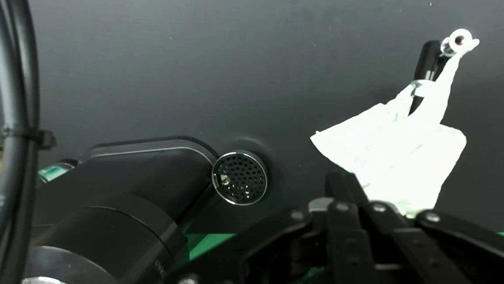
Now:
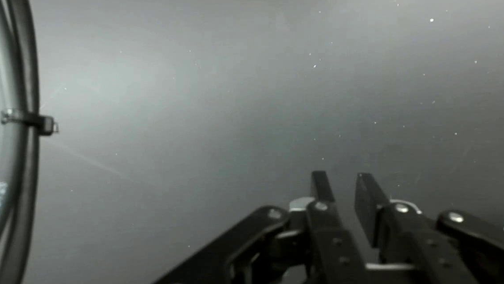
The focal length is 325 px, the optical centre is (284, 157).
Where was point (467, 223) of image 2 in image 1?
on the gripper
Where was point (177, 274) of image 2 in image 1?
on the gripper
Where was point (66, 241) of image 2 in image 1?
[76, 17]
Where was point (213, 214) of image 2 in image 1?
[190, 17]
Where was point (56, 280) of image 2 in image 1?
[67, 48]
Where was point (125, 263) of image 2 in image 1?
[120, 45]
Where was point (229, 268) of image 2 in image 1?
on the gripper
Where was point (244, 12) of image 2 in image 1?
out of view
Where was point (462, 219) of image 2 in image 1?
on the gripper
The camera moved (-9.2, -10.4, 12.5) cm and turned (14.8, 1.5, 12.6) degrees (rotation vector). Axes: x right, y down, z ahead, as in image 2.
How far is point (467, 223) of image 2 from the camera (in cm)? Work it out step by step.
In image 1: it moves with the camera, so can't triangulate
Depth ≈ 11.6 cm
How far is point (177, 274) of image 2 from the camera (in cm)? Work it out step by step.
In image 1: it moves with the camera, so can't triangulate
Depth ≈ 8.9 cm
